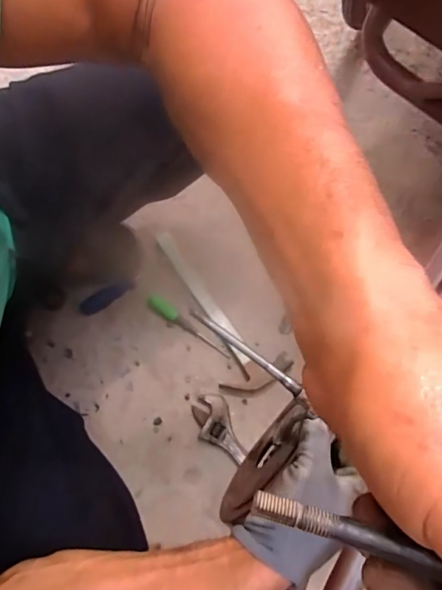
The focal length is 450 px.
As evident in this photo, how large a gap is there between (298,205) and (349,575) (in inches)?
9.81

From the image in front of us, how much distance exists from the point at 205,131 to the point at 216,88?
21mm

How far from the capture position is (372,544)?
12.3cm

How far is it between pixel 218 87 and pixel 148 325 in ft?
2.048

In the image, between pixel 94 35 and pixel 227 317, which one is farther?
pixel 227 317

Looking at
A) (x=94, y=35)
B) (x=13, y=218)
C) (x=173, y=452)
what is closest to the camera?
(x=94, y=35)

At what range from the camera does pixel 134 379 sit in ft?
2.573

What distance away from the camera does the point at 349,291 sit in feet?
0.463

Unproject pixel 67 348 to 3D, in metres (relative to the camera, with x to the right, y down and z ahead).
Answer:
(-0.287, 0.105, 0.798)

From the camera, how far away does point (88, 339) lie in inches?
31.68

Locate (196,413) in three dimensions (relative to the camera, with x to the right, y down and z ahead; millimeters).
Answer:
(-47, 214, 767)

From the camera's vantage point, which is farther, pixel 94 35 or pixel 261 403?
pixel 261 403

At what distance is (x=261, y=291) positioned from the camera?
33.06 inches

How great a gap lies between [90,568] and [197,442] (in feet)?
1.423

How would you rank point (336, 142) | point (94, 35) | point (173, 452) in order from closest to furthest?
1. point (336, 142)
2. point (94, 35)
3. point (173, 452)

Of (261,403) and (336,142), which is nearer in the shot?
(336,142)

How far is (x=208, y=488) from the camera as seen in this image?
2.392ft

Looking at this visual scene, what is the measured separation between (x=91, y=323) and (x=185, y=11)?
0.658 meters

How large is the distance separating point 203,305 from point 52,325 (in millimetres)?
284

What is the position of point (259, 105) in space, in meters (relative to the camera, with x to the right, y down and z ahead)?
(0.016, -0.081, 0.201)

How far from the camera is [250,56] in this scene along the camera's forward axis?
212 millimetres

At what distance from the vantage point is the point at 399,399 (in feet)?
0.384

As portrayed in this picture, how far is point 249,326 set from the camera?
32.11 inches
